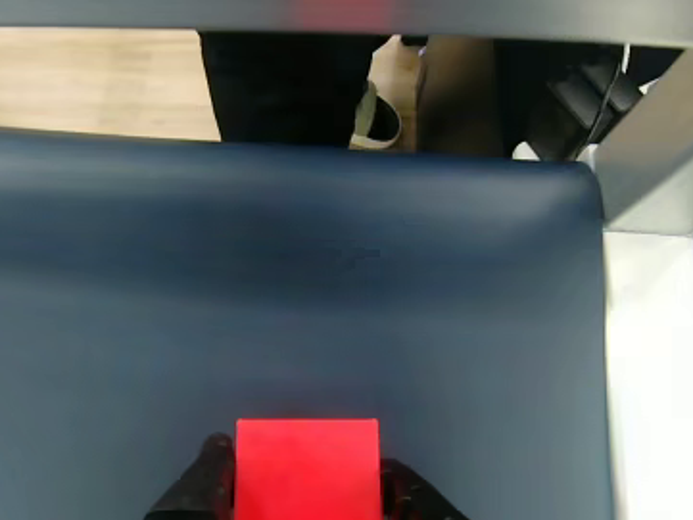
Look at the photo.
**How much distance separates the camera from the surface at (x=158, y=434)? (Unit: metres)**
About 0.135 metres

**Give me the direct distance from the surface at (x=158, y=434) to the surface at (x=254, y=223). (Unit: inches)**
About 3.0 inches

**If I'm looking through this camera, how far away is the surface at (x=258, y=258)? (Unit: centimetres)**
About 15.7 centimetres

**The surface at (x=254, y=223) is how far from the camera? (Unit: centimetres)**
About 16.1 centimetres

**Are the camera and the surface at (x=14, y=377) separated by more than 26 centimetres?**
No

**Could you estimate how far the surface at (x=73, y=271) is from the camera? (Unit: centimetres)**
About 14.8 centimetres

